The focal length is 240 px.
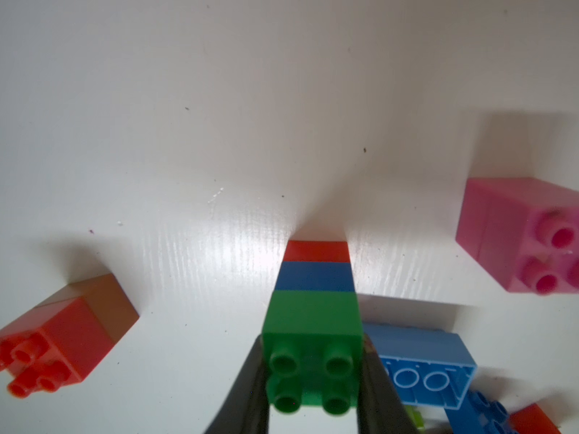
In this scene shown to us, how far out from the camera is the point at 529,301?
0.126m

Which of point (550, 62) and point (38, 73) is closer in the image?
point (550, 62)

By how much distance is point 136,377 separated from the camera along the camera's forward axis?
168mm

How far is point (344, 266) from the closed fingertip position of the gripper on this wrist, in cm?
3.4

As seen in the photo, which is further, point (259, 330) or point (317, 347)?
point (259, 330)

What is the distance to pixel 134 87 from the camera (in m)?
0.108

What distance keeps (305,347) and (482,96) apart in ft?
0.385

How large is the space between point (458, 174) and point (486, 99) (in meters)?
0.031

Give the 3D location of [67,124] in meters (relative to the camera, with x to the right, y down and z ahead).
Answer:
(-0.097, -0.038, 0.116)

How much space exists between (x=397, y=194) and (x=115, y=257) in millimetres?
149

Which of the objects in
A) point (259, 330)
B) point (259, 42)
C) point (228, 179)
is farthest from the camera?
point (259, 330)

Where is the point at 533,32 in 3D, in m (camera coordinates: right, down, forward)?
(0.098, -0.069, 0.087)

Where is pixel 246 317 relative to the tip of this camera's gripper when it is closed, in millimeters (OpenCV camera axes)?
(-33, 5, 50)

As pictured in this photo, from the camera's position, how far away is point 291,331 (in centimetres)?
7.4

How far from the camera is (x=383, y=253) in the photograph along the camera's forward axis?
0.125 metres

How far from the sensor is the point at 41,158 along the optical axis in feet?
0.402

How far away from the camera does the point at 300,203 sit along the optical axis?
0.120m

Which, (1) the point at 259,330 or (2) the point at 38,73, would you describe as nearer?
(2) the point at 38,73

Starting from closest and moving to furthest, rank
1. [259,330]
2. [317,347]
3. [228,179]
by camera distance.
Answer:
[317,347] < [228,179] < [259,330]

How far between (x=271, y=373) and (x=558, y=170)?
0.488ft

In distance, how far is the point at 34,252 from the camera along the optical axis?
0.464ft

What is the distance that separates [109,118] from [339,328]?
125 mm

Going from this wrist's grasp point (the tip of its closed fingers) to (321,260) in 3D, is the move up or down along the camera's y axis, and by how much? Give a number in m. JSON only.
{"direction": "up", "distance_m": 0.031}

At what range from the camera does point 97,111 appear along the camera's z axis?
0.113 m

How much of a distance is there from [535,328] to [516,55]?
140 millimetres

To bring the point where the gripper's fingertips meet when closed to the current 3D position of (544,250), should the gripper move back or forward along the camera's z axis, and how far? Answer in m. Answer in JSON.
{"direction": "back", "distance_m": 0.018}

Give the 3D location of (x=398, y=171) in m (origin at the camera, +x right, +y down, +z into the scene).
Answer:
(0.052, -0.020, 0.110)
